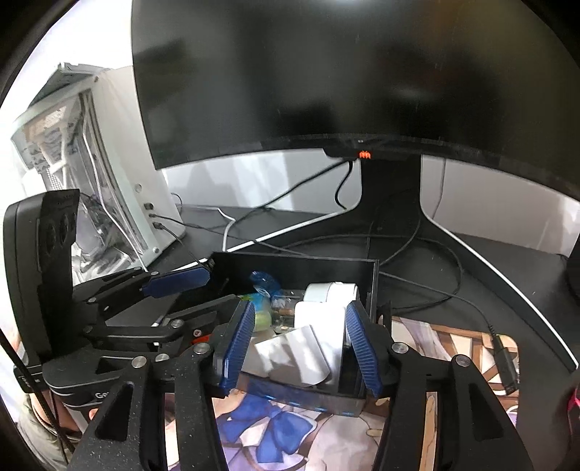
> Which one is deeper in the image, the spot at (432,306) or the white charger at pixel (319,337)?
The spot at (432,306)
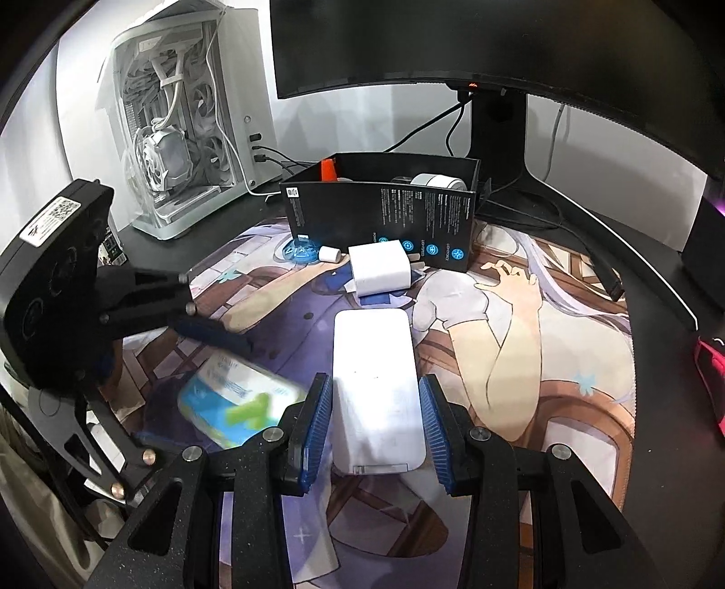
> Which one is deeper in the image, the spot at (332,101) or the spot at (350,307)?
The spot at (332,101)
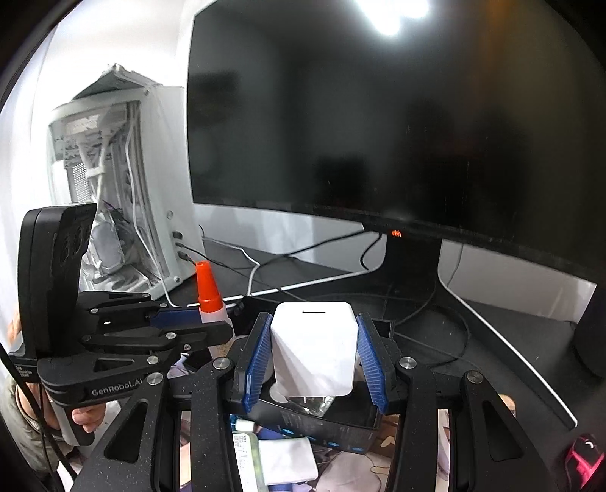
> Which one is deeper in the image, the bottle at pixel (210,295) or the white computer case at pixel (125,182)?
The white computer case
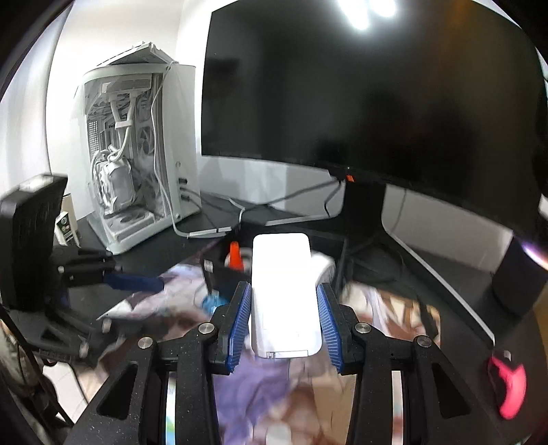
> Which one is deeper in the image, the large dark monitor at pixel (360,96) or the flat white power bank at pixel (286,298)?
The large dark monitor
